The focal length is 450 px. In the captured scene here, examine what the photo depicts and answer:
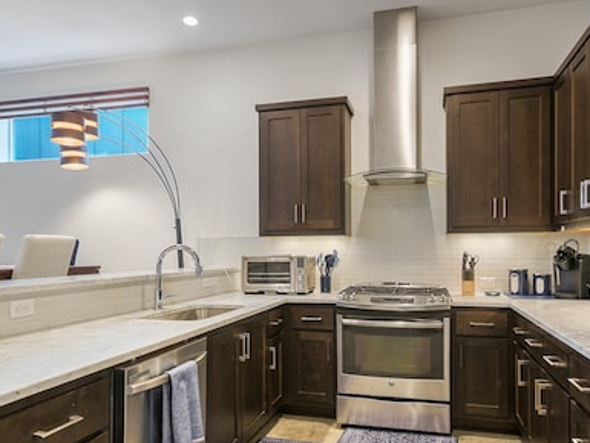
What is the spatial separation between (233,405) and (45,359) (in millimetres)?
1274

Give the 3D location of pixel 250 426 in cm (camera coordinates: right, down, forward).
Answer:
(-27, 126, 271)

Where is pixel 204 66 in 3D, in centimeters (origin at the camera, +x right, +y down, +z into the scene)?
(-90, -152, 458)

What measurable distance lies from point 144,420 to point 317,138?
269 centimetres

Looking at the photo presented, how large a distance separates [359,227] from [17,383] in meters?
3.17

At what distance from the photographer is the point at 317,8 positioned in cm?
380

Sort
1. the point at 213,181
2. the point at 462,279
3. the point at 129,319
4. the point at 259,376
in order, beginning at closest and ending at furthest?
the point at 129,319 → the point at 259,376 → the point at 462,279 → the point at 213,181

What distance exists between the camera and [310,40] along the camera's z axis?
4.29 meters

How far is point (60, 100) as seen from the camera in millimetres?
4940

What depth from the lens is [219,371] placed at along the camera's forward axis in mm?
2304

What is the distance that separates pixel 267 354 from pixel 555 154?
8.02 feet

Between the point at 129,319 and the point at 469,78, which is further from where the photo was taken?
the point at 469,78

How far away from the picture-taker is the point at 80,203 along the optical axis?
491 cm

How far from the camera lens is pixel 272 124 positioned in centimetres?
392

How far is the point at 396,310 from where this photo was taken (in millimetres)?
3116

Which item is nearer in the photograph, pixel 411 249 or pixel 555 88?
pixel 555 88

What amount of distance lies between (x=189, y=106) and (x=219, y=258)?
1.56 m

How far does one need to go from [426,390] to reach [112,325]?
2105 mm

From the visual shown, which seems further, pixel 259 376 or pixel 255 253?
pixel 255 253

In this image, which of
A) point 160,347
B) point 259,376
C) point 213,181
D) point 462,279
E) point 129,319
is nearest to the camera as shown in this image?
point 160,347

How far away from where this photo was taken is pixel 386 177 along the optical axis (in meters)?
3.66

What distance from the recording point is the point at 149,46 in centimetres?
451

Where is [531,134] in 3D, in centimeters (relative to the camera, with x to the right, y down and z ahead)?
(172, -63, 339)
